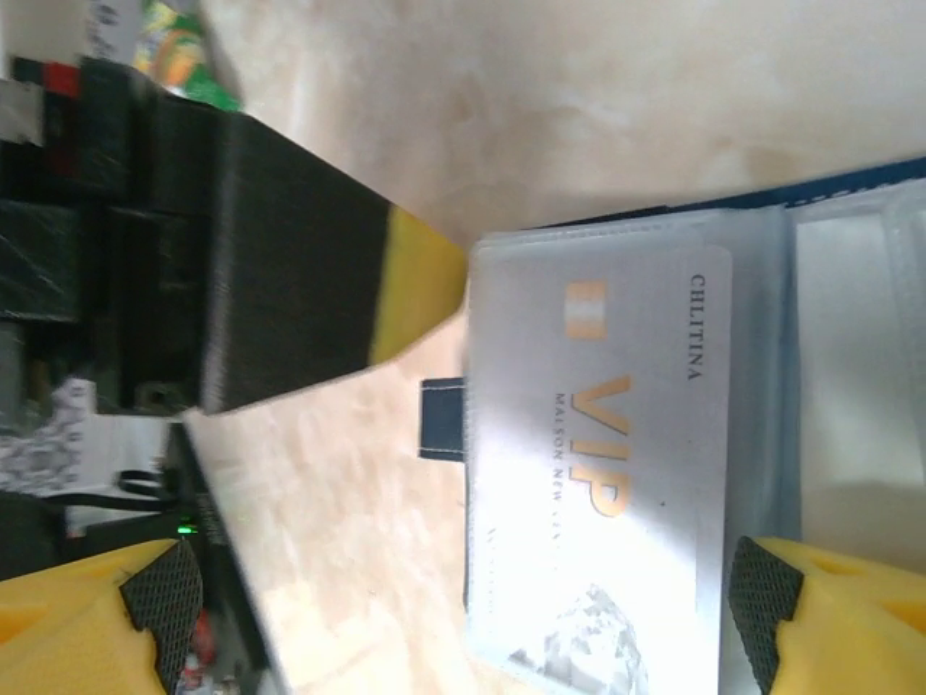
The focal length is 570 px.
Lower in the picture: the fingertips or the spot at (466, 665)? the spot at (466, 665)
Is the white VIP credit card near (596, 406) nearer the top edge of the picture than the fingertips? yes
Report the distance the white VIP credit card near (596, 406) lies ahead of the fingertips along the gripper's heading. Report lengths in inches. 0.9
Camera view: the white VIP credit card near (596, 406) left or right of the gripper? right
